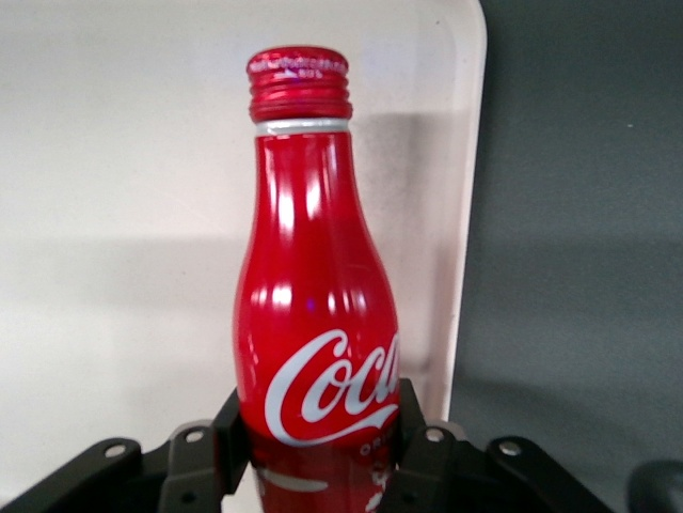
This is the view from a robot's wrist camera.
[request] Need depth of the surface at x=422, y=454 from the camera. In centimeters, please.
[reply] Estimated at 9.7 centimeters.
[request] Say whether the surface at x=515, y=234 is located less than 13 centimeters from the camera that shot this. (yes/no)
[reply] No
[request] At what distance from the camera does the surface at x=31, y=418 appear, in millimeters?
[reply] Approximately 221 millimeters.
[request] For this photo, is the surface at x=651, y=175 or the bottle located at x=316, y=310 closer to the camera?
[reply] The bottle located at x=316, y=310 is closer to the camera.
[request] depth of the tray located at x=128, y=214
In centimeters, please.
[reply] The tray located at x=128, y=214 sits about 19.7 centimeters away.
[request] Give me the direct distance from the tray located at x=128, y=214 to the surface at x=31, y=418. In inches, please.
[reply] About 5.1 inches, straight-line.
